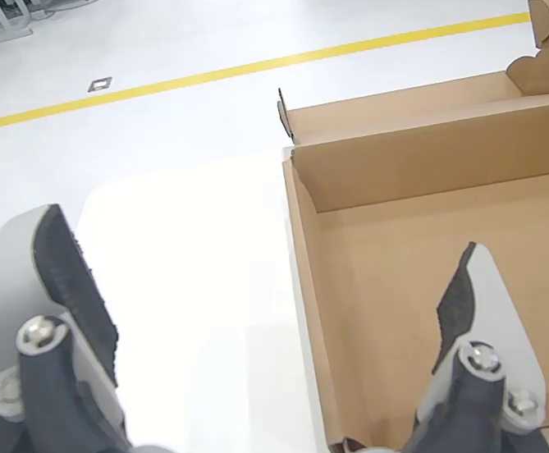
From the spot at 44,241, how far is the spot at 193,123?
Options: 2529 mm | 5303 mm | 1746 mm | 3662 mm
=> 1746 mm
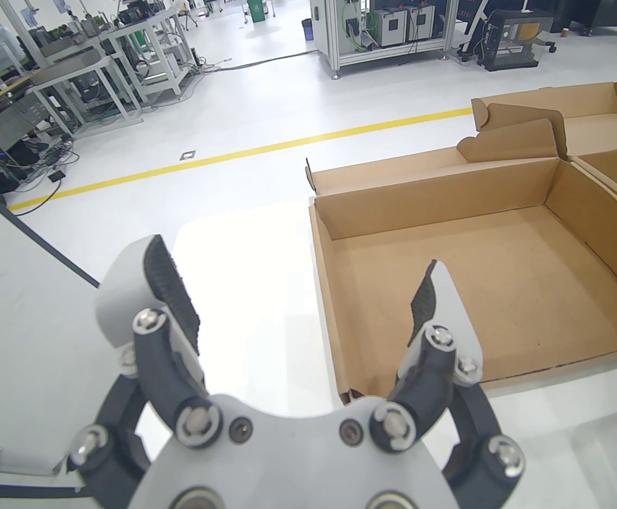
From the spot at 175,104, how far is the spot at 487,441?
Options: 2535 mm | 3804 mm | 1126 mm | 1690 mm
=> 3804 mm
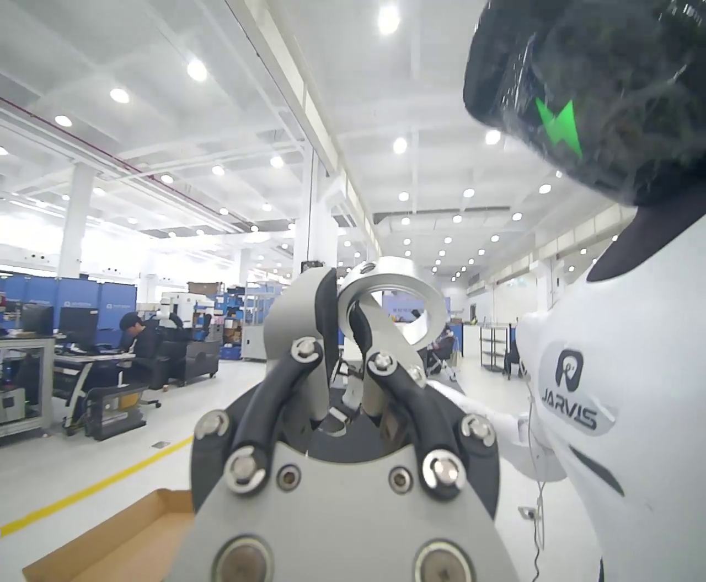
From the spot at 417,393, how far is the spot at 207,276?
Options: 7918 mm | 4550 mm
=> 7918 mm
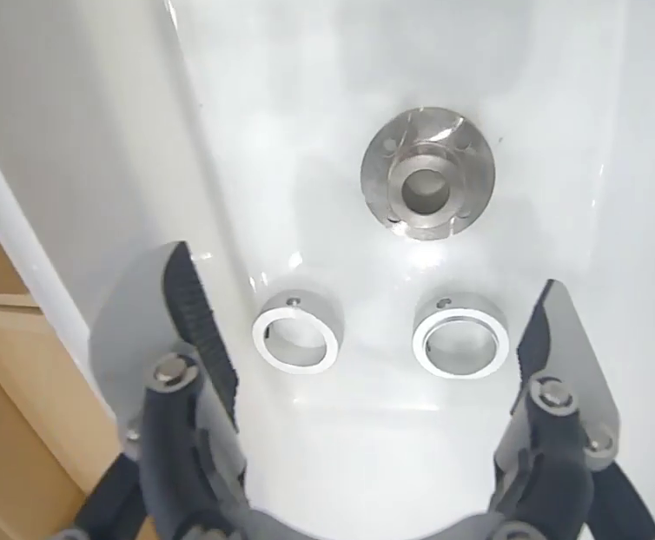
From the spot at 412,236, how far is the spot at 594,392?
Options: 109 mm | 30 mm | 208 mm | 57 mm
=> 109 mm
